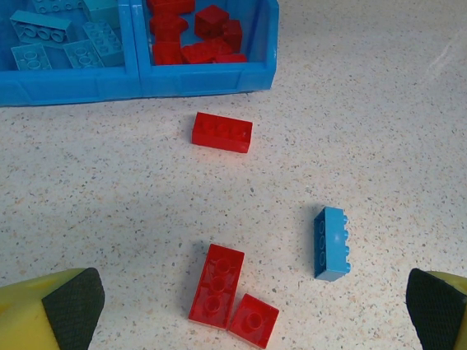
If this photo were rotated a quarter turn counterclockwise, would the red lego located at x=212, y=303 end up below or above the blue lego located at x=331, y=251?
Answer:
Below.
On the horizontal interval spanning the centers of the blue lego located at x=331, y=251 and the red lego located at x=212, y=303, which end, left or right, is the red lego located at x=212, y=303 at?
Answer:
Left.
